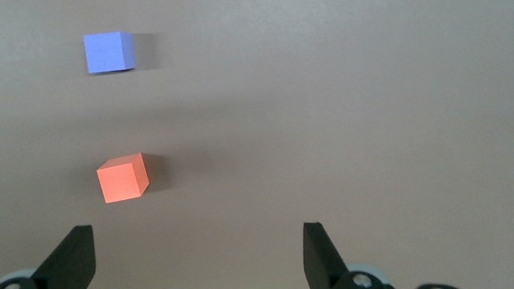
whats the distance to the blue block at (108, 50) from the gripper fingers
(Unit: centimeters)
44.9 cm.
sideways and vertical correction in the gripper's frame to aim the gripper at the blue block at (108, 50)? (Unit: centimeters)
16.4 cm left / 9.1 cm up.
